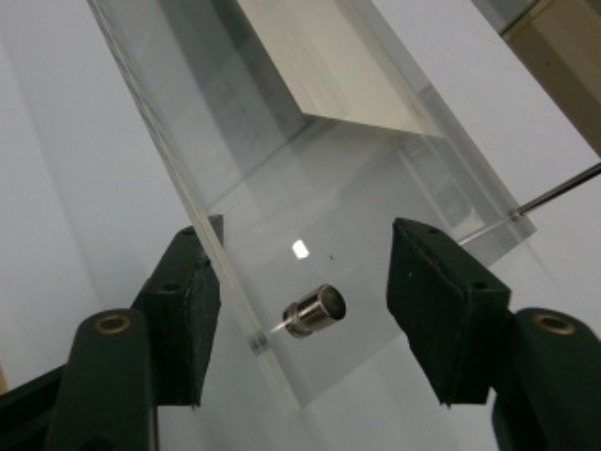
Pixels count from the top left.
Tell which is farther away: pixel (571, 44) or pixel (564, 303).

pixel (571, 44)

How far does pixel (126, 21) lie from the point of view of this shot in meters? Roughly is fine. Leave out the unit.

0.17

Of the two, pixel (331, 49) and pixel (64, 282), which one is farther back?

pixel (331, 49)

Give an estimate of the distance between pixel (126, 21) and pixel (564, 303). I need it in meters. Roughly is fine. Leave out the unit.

0.27

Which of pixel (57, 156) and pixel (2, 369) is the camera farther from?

pixel (57, 156)

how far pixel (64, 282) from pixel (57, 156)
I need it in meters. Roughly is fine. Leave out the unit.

0.04

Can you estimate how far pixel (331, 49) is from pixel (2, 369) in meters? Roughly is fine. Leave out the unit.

0.21

